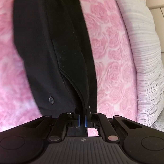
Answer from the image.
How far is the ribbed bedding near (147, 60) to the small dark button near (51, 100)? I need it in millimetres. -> 589 millimetres
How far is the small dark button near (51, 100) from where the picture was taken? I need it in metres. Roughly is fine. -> 0.27 metres
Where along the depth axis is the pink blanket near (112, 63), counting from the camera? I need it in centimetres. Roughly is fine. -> 47 centimetres
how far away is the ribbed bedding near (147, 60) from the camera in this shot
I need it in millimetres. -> 522 millimetres
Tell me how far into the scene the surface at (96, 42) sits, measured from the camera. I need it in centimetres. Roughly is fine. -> 40 centimetres
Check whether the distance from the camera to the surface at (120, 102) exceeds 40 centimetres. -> yes
